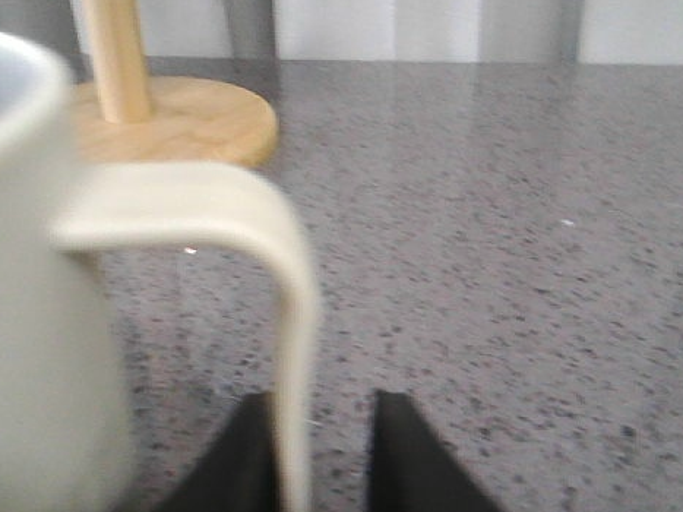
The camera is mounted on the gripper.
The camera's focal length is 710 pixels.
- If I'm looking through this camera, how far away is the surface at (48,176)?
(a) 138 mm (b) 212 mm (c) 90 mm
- (c) 90 mm
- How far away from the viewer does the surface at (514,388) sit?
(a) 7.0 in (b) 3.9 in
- (a) 7.0 in
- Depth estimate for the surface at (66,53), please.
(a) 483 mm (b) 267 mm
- (a) 483 mm
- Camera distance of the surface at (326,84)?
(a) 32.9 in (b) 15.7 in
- (b) 15.7 in
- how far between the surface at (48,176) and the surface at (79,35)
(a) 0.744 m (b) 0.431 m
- (b) 0.431 m
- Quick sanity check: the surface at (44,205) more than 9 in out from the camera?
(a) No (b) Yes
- (a) No
